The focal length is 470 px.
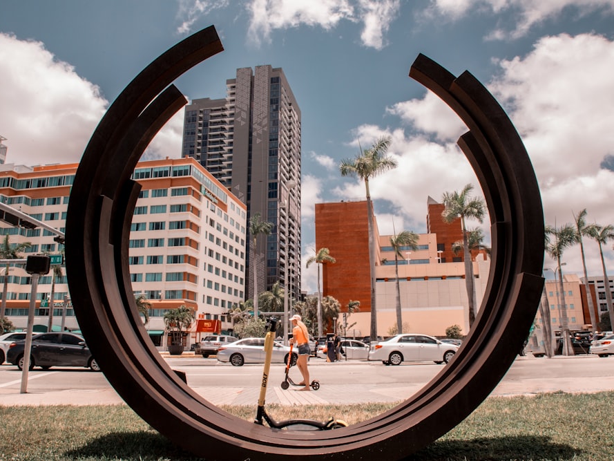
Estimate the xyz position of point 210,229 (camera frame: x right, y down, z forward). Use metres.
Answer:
(-15.36, -0.10, 74.20)

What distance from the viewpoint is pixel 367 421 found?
17.1ft

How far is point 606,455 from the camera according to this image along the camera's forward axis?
188 inches

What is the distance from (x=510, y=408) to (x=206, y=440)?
5.70 metres

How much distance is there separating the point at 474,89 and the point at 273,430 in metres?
4.44

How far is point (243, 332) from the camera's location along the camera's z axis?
4582 cm

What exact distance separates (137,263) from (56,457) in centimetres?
6609

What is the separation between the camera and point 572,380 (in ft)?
46.5

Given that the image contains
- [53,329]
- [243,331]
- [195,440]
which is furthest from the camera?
[53,329]

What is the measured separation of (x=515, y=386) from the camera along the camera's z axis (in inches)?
497

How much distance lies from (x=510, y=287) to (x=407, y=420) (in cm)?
184

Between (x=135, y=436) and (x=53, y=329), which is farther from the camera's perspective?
(x=53, y=329)

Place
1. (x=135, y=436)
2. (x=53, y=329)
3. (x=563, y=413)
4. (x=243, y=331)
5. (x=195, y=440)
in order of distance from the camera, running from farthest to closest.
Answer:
(x=53, y=329)
(x=243, y=331)
(x=563, y=413)
(x=135, y=436)
(x=195, y=440)

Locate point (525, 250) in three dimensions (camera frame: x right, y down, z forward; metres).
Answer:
(2.34, 0.22, 5.01)

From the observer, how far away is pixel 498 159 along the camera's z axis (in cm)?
551

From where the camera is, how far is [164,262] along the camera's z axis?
66014 mm

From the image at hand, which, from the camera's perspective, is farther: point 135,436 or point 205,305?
point 205,305

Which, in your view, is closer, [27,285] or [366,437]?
[366,437]

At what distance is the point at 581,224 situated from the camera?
163 feet

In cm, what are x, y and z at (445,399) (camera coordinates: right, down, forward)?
(141, 172, 476)

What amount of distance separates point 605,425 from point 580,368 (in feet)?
50.0

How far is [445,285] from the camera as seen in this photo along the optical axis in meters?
69.5

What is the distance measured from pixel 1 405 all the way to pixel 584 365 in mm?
22392
